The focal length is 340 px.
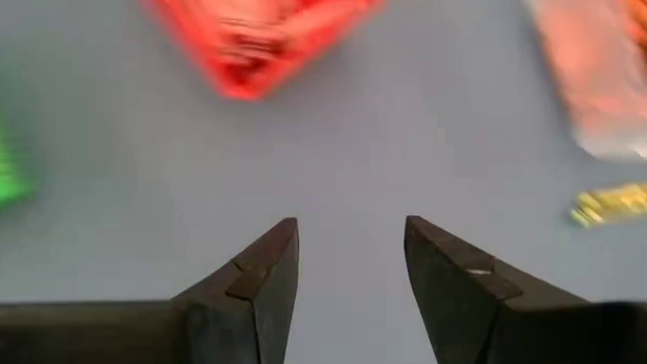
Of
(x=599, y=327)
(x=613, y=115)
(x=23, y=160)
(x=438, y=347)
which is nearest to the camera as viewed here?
(x=599, y=327)

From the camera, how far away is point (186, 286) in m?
0.240

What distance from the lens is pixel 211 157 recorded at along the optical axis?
0.247 meters

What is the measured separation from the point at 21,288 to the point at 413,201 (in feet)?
0.929

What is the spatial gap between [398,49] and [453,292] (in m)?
0.233

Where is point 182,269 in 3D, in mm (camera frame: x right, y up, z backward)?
(-100, -62, -240)

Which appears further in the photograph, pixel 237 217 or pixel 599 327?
pixel 237 217

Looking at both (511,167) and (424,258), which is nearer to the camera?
(424,258)

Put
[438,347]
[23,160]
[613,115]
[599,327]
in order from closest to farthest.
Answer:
[599,327] → [438,347] → [23,160] → [613,115]

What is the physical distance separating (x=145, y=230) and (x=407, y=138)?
0.670 ft

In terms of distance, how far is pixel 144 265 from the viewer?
9.36 inches

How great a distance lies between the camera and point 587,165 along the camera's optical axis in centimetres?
28.1

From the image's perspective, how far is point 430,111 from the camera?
0.268 m

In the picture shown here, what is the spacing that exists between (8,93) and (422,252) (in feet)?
0.975

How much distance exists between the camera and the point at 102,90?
241 millimetres

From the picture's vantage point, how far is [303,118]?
25.6 centimetres

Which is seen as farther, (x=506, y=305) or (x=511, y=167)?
(x=511, y=167)

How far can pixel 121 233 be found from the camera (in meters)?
0.237

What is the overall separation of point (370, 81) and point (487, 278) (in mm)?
220

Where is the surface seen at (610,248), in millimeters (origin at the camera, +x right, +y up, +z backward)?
(236, -54, -279)

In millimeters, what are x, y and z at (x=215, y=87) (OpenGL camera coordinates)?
(-80, 70, -250)

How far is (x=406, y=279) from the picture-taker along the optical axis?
0.258 m

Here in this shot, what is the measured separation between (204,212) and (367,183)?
12.2 centimetres
